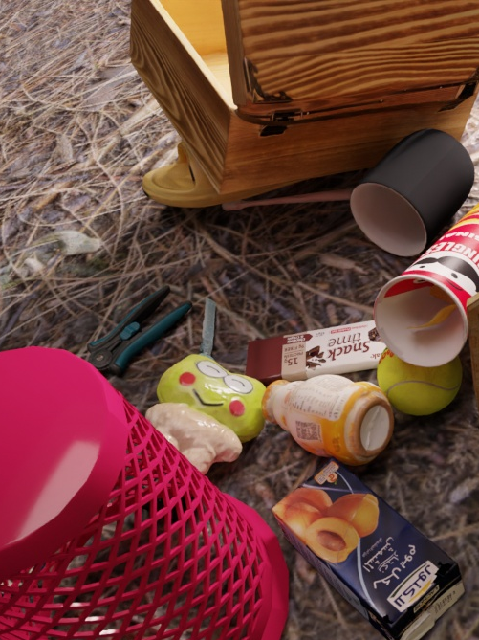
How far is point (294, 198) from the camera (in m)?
0.902
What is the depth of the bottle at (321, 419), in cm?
67.3
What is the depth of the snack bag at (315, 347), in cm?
75.0
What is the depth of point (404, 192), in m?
0.786
